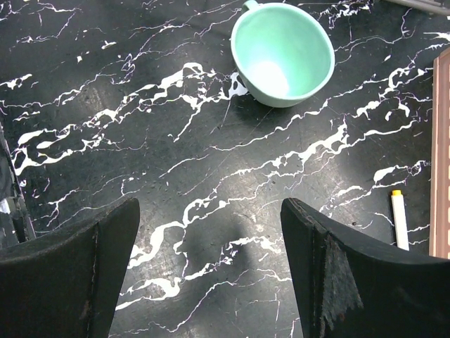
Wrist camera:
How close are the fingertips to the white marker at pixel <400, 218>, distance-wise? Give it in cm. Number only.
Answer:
21.3
